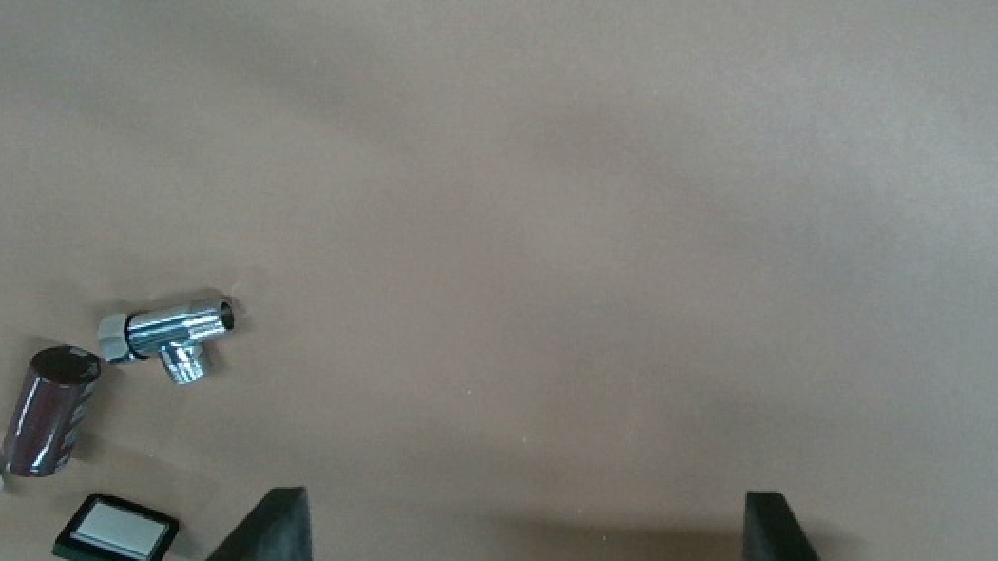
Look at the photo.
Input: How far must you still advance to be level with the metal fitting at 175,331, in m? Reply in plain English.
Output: In the gripper's forward direction, the gap from the tips to the metal fitting at 175,331 measures 0.187 metres.
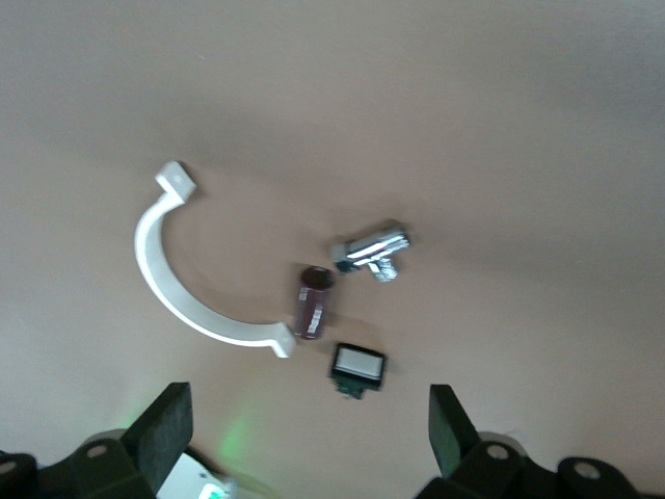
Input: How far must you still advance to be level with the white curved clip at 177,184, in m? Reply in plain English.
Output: In the gripper's forward direction, the gap from the tips to the white curved clip at 177,184 measures 0.150 metres.
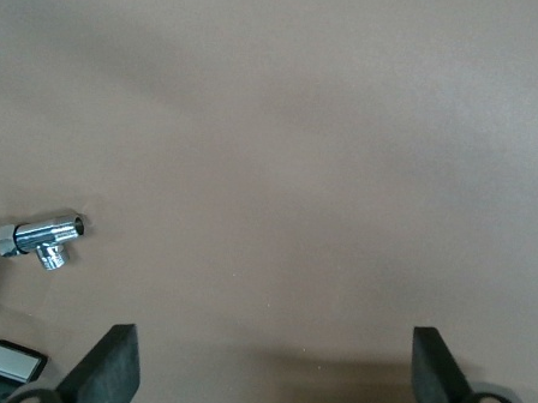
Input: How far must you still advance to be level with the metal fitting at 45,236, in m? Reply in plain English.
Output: In the gripper's forward direction, the gap from the tips to the metal fitting at 45,236 measures 0.182 metres.
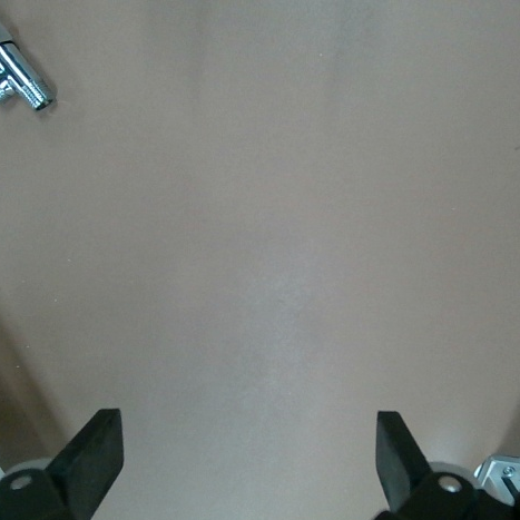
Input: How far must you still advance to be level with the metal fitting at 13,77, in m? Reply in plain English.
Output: In the gripper's forward direction, the gap from the tips to the metal fitting at 13,77 measures 0.162 metres.
